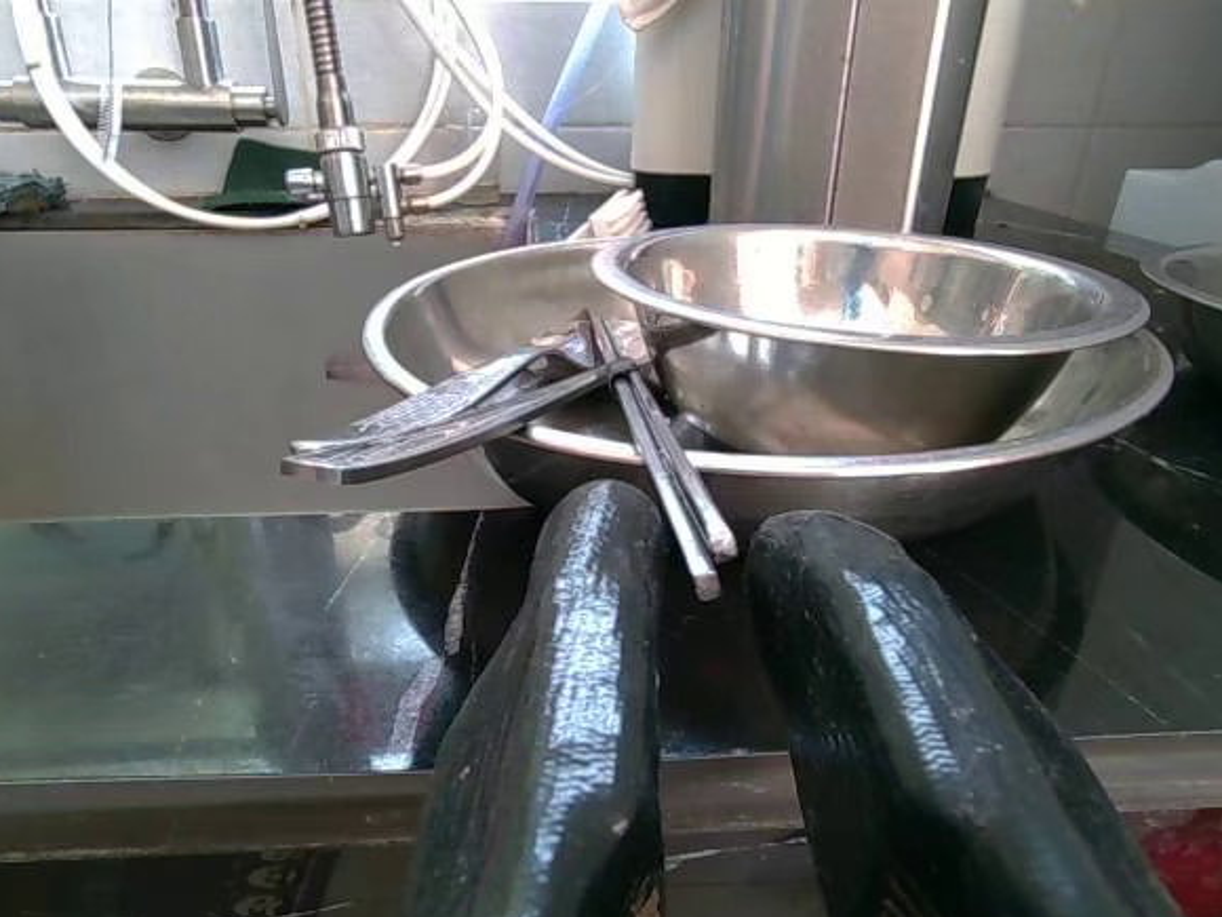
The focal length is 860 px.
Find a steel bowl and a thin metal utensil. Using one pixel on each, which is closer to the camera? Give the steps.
Steel bowl: at (854, 342), depth ≈ 16.9 cm
Thin metal utensil: at (704, 584), depth ≈ 11.1 cm
Comparison: 11.1 < 16.9
Closer: thin metal utensil
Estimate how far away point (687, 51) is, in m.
0.444
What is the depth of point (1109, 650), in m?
0.145
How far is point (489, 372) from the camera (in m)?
0.185
